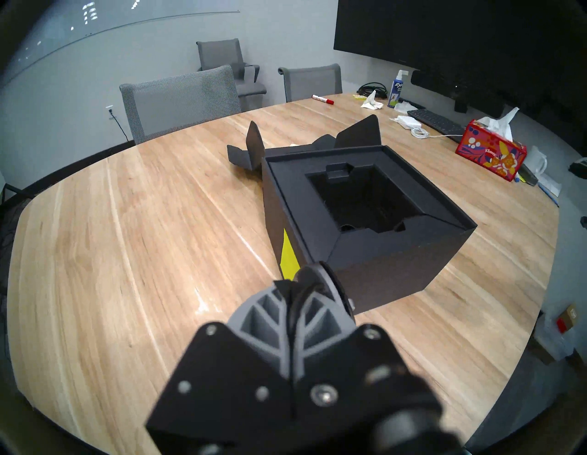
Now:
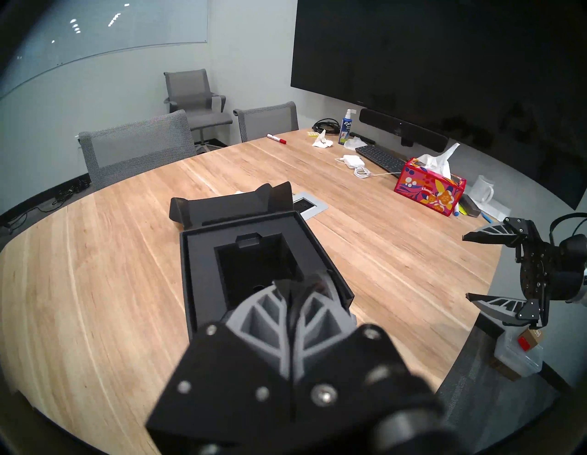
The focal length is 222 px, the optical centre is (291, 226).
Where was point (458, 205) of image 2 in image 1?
[517, 172]
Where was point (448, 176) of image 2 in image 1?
[510, 140]
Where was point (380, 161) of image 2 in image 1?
[435, 124]
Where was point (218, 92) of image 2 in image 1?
[251, 61]
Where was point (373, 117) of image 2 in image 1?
[426, 79]
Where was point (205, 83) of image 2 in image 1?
[238, 53]
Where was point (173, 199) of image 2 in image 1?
[228, 145]
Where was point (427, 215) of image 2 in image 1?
[491, 178]
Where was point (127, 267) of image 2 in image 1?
[183, 211]
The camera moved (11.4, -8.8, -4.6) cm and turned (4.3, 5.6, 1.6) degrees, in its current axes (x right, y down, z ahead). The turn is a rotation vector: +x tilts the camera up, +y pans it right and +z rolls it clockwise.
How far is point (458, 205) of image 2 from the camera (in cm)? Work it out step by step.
In image 1: (517, 172)
Lens distortion: too large to triangulate
Depth by eye: about 82.2 cm
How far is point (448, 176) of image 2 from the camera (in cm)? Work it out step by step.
In image 1: (510, 140)
Lens distortion: too large to triangulate
Depth by eye: about 75.5 cm
